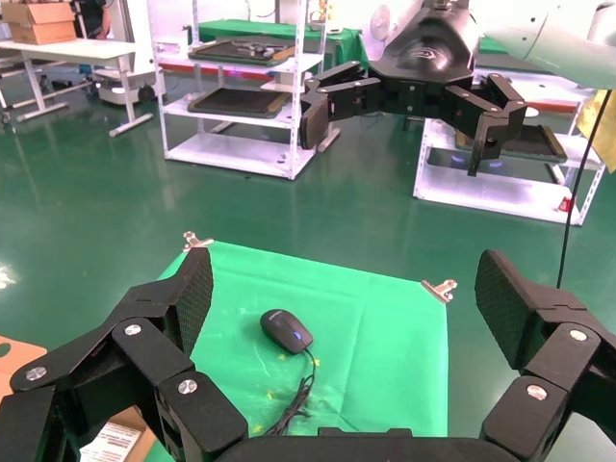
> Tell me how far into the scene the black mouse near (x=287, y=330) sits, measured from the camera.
27.4 inches
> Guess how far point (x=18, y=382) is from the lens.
3.6 inches
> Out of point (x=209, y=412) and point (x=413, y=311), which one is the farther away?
Point (x=413, y=311)
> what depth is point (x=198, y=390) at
3.4 inches
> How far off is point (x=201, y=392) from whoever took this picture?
3.3 inches
